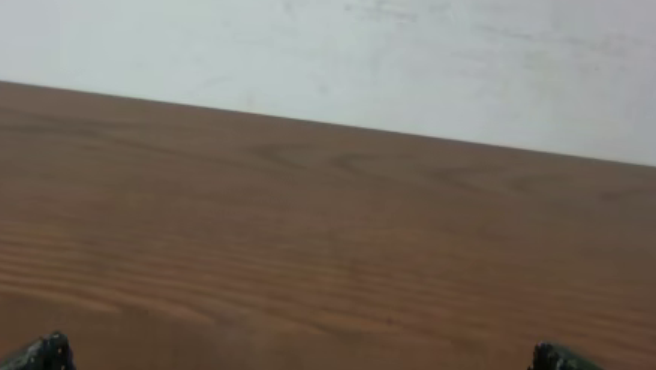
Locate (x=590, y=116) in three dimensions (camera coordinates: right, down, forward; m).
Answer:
(0.336, -0.088, 0.634)

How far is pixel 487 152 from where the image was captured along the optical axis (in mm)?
619

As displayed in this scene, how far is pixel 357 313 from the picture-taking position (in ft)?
1.109

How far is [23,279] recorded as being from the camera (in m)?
0.313

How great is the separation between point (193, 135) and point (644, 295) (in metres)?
0.454

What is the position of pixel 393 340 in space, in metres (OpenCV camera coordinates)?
(0.043, 0.104, 0.323)

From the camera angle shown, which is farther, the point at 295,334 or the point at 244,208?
the point at 244,208

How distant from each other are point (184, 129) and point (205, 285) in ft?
0.827

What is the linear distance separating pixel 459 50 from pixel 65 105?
1.517 ft

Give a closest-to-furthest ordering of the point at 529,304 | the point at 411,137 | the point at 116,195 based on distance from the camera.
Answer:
the point at 529,304, the point at 116,195, the point at 411,137

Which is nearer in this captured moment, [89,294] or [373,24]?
[89,294]

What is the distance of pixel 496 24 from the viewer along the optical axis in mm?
578

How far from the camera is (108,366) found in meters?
0.269

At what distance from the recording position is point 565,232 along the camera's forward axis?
1.579 feet

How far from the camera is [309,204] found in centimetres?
44.9

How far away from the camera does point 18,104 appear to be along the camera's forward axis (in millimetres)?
528

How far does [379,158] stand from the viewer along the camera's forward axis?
55.7 centimetres

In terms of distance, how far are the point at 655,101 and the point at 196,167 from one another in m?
0.571

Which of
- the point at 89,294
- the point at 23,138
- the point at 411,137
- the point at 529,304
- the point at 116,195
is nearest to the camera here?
the point at 89,294

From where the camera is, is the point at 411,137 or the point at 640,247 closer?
the point at 640,247

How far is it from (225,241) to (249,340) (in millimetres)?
102

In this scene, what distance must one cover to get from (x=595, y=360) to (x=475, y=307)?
85mm

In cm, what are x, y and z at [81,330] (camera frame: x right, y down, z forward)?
(-14.9, 8.8, 28.6)
